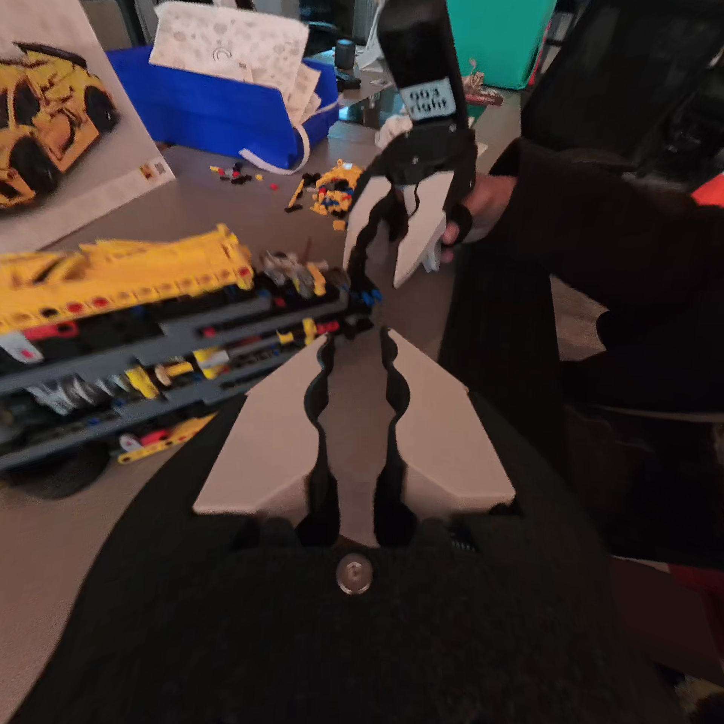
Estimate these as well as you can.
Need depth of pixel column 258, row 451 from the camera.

8 centimeters

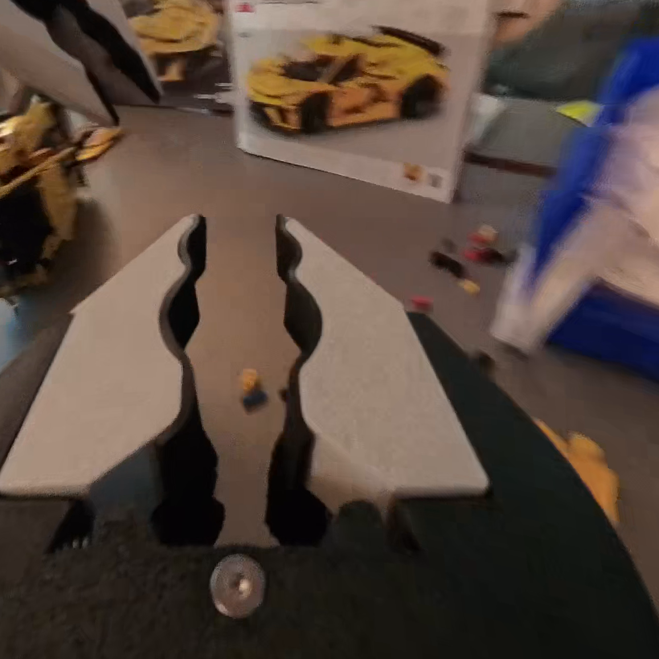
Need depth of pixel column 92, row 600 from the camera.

5 centimeters

